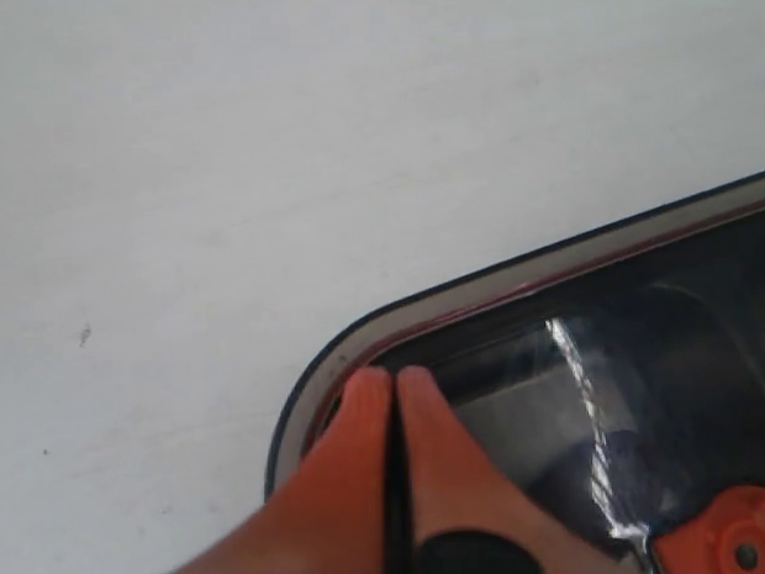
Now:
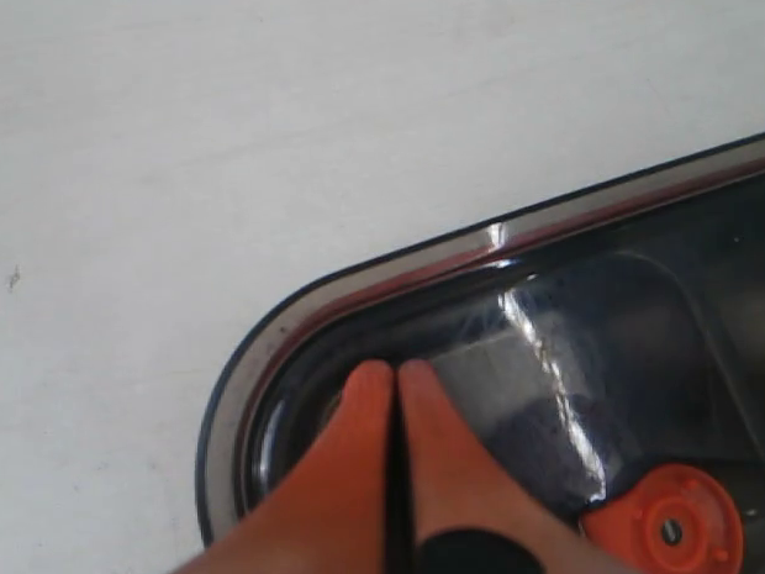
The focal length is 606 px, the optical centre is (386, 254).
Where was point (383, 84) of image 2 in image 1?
[400, 209]
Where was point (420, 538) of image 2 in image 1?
on the gripper
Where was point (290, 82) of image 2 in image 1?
[323, 212]
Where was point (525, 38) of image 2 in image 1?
[516, 166]
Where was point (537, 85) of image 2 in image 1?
[529, 203]
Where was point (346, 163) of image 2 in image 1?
[371, 276]
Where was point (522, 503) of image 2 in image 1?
on the gripper
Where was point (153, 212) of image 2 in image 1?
[213, 326]
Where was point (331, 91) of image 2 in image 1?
[357, 218]
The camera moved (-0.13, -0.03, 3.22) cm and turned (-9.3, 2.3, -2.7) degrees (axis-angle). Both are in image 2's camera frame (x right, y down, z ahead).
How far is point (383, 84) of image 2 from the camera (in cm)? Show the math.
Match in image 1: (400, 209)
Lens distortion: small
With the camera's turn undone = (400, 209) rotated by (9.3, -2.3, 2.7) degrees = (380, 108)
Parallax in y = 108 - 84 = 24 px
Pixels from centre = 108 - 254 = -146 px
Depth = (focal length · move down - pixels from centre · move ahead) / parallax = (606 · (-0.03) - (-146) · 3.22) / 24 = (-18.18 - (-470.12)) / 24 = 451.94 / 24 = 18.8 cm
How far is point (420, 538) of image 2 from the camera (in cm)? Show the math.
Match in image 1: it moves with the camera, so can't triangulate
Depth ≈ 6.5 cm
